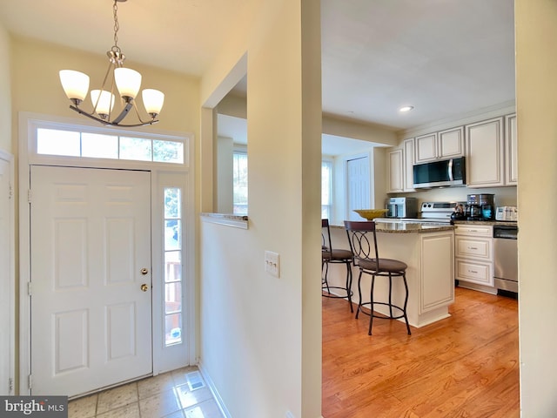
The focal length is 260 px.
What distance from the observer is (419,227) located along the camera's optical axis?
8.72 feet

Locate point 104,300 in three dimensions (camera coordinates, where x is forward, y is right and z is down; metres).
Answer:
(2.28, -1.54, 0.81)

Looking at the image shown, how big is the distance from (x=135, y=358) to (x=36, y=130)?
2134 mm

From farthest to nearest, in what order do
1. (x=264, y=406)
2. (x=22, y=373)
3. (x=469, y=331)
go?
(x=469, y=331) → (x=22, y=373) → (x=264, y=406)

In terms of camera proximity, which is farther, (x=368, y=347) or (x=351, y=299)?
(x=351, y=299)

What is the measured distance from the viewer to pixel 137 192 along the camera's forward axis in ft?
7.89

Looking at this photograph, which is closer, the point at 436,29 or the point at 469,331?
the point at 436,29

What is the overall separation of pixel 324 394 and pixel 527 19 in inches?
79.6

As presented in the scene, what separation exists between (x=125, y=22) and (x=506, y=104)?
15.2 feet

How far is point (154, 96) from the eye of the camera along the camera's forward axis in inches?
63.7

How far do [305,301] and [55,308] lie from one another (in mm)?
2242

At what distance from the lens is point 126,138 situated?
239 cm

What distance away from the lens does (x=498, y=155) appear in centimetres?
375

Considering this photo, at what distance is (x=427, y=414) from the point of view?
1529mm

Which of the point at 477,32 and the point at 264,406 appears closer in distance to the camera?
the point at 264,406

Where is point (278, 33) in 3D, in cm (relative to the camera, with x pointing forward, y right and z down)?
(128, 0, -87)

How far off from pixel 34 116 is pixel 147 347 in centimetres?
219

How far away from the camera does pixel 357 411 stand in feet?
5.18

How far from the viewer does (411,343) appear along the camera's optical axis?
2.30m

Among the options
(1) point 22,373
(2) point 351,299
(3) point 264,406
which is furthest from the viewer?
(2) point 351,299

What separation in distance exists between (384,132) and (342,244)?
104 inches

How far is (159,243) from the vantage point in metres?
2.49

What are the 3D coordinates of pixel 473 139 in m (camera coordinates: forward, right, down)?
(4.02, 3.03, -1.08)
